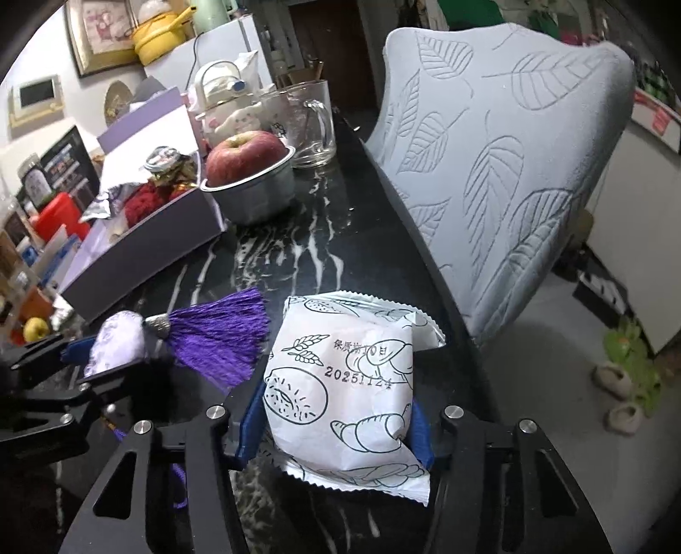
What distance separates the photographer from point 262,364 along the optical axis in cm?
10.5

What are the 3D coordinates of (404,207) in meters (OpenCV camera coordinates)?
(0.064, -0.077, 0.227)

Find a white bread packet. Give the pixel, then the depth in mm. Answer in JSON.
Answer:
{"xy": [341, 384], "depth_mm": 87}

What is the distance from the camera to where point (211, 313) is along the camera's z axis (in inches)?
6.41

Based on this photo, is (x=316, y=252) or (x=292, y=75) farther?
(x=292, y=75)

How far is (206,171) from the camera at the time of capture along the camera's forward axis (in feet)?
0.65

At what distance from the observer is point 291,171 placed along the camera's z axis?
8.77 inches

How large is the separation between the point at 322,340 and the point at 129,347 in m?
0.12

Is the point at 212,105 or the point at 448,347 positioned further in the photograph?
the point at 212,105

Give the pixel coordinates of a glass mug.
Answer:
(309,124)

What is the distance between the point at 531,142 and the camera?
0.535 ft

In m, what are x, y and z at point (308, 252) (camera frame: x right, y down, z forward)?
(-0.020, -0.030, 0.202)

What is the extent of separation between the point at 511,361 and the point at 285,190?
0.95 meters

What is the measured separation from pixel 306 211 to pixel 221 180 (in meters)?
0.09

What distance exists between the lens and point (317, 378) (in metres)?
0.09

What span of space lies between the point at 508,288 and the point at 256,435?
0.26 m

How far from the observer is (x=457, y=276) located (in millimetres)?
291

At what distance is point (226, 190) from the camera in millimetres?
193

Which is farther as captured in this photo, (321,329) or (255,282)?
(255,282)
